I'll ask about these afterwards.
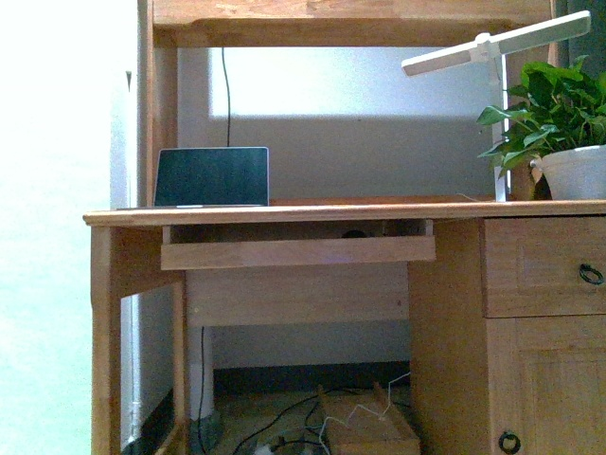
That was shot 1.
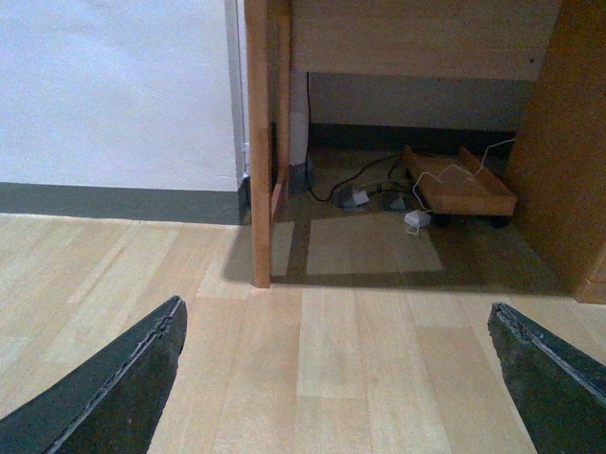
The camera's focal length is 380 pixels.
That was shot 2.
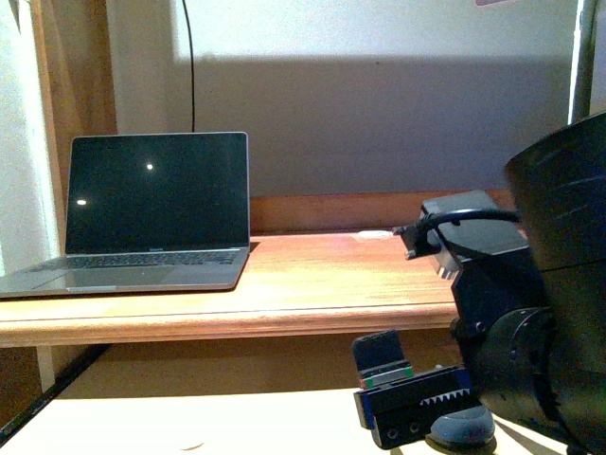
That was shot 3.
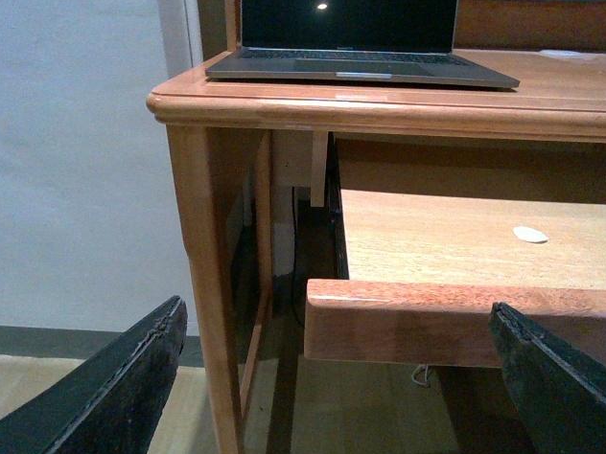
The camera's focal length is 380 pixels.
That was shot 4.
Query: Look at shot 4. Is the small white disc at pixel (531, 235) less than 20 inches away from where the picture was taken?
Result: Yes.
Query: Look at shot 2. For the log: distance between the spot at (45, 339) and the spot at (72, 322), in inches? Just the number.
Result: 2.2
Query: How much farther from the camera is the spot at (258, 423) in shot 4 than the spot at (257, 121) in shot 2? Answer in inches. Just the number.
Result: 6.1
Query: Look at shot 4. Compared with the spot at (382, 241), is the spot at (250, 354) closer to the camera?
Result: No.
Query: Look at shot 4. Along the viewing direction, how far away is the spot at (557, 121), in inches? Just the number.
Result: 12.0
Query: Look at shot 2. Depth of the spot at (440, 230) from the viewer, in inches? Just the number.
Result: 44.6
